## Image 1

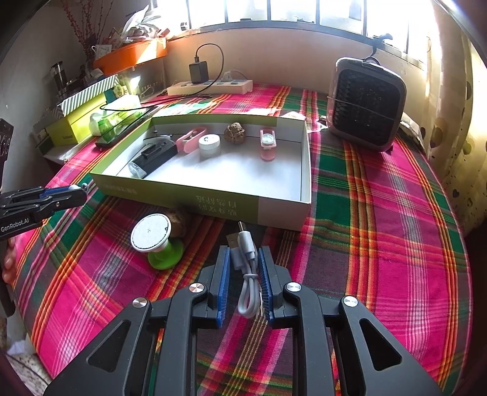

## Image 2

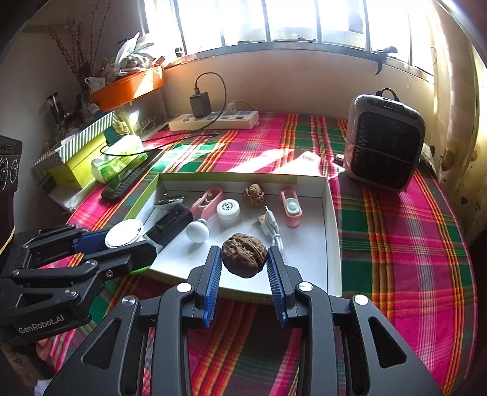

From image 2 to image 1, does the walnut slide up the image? Yes
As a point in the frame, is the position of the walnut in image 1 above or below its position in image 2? Above
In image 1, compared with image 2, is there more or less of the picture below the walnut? More
